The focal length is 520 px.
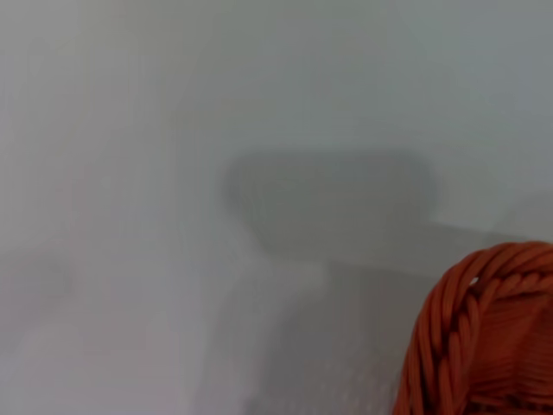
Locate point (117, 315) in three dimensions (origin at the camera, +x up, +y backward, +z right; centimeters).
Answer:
(-4.6, -23.3, -6.7)

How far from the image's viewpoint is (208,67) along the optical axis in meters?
0.27

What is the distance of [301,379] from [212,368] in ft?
0.12

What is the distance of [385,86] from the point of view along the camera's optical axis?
0.863 feet

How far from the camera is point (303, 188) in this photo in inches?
9.78

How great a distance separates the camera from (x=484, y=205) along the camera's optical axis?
0.24 m

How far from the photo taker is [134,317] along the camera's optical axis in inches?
9.16

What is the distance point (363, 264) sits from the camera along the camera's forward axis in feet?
0.77

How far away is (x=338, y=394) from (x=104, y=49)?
0.675ft

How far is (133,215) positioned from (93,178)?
0.03m

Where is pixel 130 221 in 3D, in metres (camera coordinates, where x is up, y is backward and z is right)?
(-0.006, -0.247, -0.066)

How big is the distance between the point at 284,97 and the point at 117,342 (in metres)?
0.14

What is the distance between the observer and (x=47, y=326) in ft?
0.76

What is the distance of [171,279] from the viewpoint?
0.779 ft

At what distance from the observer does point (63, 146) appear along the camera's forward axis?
26.2 cm

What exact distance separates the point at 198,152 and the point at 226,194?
1.03 inches

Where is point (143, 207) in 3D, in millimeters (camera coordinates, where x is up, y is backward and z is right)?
(1, -249, -60)

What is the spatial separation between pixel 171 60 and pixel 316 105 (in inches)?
3.12
